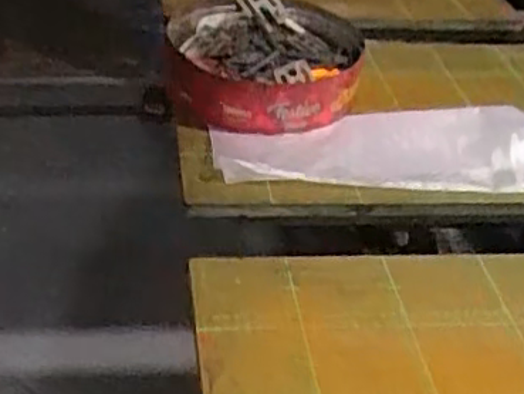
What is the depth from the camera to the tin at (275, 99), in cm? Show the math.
Edges: (165, 66), (363, 66)
True size across the line of sight ≈ 27.4 cm
Size in the image = 363 - 165 = 198 px
Focal length ≈ 790 px
Depth = focal length * true size / size in the image = 790 * 27.4 / 198 = 109.3 cm
